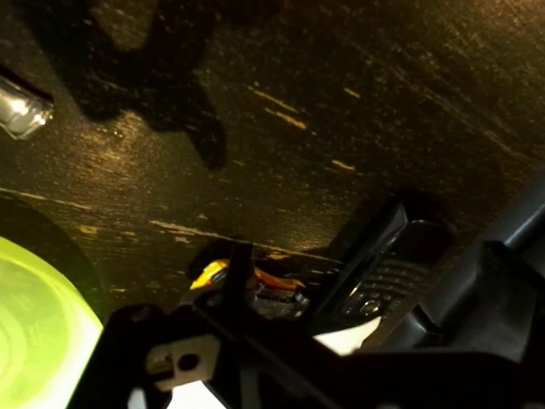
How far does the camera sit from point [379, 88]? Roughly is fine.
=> 19 cm.
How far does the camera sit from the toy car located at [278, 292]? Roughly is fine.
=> 24 cm.
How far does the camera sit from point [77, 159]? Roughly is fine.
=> 16 cm.
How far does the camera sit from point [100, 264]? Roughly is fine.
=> 19 cm.
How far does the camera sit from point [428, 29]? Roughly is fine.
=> 18 cm.
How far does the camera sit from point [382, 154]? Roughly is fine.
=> 21 cm.
